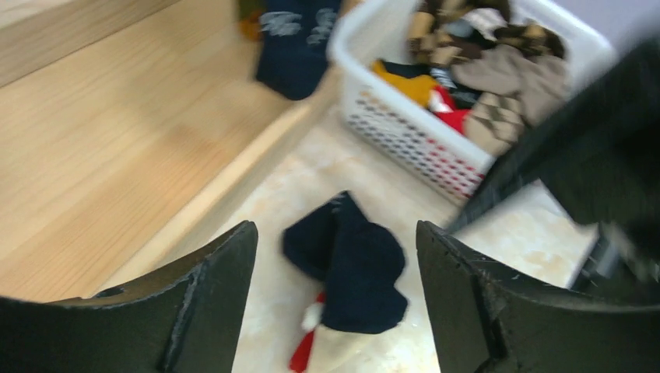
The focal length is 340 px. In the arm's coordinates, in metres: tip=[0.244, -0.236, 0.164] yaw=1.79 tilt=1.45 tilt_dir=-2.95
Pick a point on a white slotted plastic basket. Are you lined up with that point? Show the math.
White slotted plastic basket: at (388, 120)
Going straight down, the gripper lands at: (287, 307)
Offset right in the image ≈ 0.071 m
Offset up in the image ≈ 0.156 m
Image right, in the arm's axes = (cos(yaw), sin(yaw)) = (cos(1.79), sin(1.79)) = (-0.217, 0.976)
Image up, in the arm's axes = (-sin(yaw), cos(yaw)) = (-0.976, -0.217)
Move = offset right × image right + offset up × image up = 0.071 × (-0.217, 0.976) + 0.156 × (-0.976, -0.217) = (-0.168, 0.035) m
Goal = tip + move = (0.244, -0.236) + (-0.168, 0.035) = (0.076, -0.201) m
Distance to move = √((-0.168)² + 0.035²) = 0.172 m
Lined up (within 0.02 m)? 0.172 ≥ 0.02, so no
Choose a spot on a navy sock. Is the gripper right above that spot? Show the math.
Navy sock: at (296, 21)
Going straight down, the gripper lands at: (287, 307)
Offset right in the image ≈ -0.028 m, after correcting for the viewing angle (in raw pixels, the point is right of the landing spot)
Offset up in the image ≈ 0.142 m
Image right, in the arm's axes = (cos(yaw), sin(yaw)) = (cos(1.79), sin(1.79)) = (-0.217, 0.976)
Image up, in the arm's axes = (-sin(yaw), cos(yaw)) = (-0.976, -0.217)
Move = offset right × image right + offset up × image up = -0.028 × (-0.217, 0.976) + 0.142 × (-0.976, -0.217) = (-0.133, -0.058) m
Goal = tip + move = (0.244, -0.236) + (-0.133, -0.058) = (0.111, -0.294) m
Distance to move = √((-0.133)² + (-0.058)²) = 0.145 m
Lined up (within 0.02 m)? 0.145 ≥ 0.02, so no
